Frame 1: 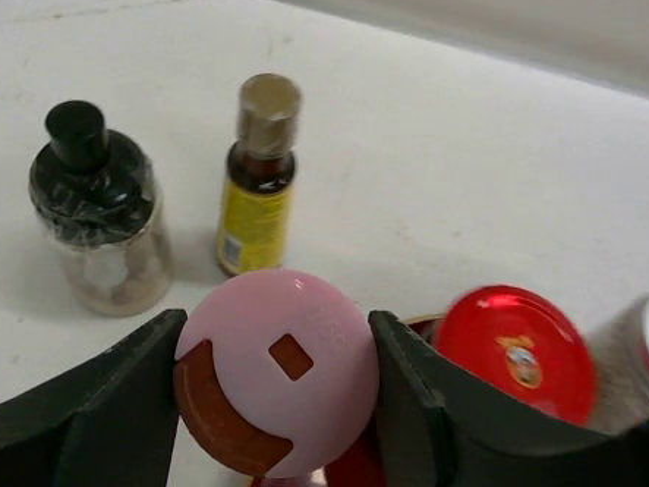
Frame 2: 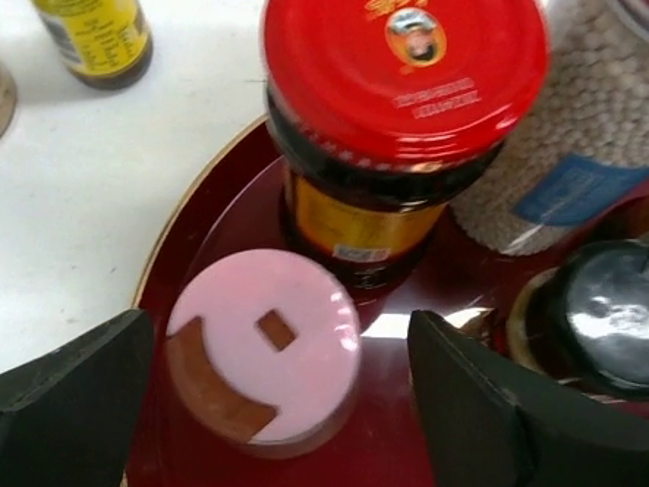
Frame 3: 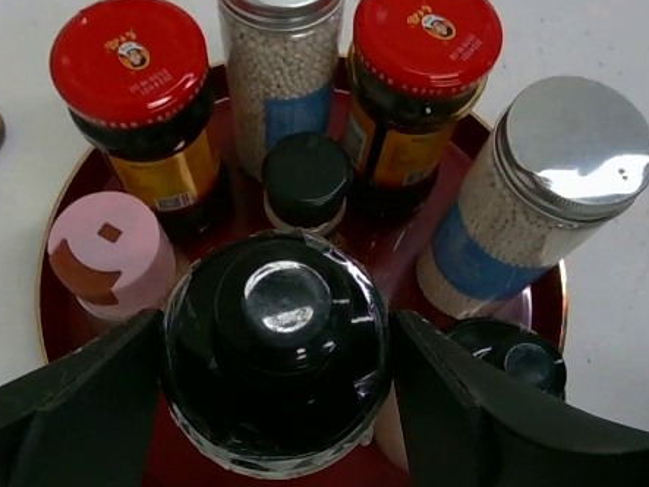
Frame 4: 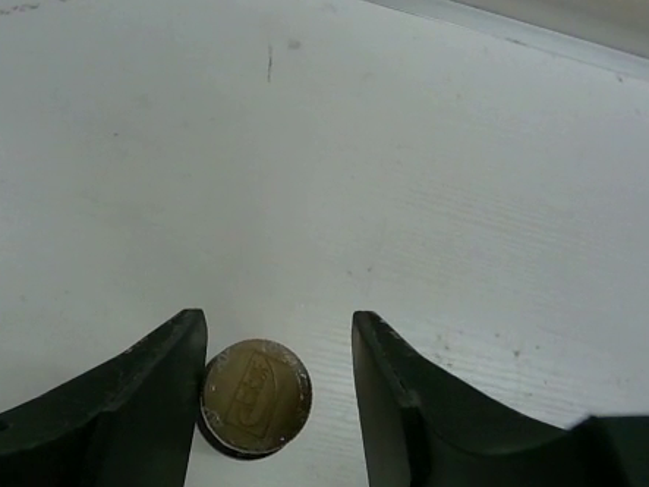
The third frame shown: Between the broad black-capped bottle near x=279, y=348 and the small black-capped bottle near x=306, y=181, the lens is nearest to the broad black-capped bottle.
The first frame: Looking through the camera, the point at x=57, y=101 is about 415 mm away.
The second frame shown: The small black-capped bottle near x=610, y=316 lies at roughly 143 mm from the camera.
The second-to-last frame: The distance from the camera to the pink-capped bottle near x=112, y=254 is 230 mm.
